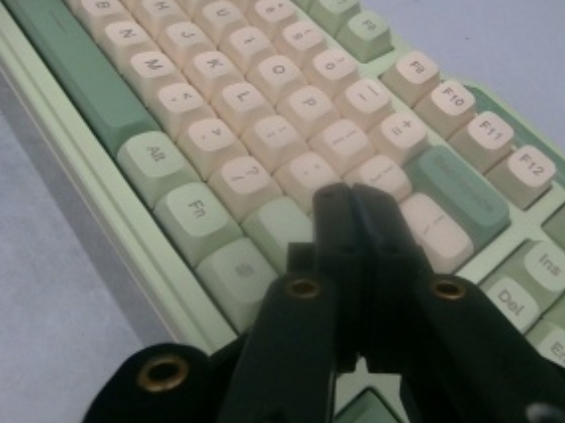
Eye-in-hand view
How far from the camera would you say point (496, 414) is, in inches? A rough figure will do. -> 2
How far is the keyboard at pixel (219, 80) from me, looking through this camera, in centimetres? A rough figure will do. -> 16
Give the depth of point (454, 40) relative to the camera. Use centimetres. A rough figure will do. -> 25
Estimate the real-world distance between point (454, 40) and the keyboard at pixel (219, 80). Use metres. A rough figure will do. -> 0.17
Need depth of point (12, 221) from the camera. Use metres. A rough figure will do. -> 0.15
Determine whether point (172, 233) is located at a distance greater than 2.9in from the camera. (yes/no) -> yes
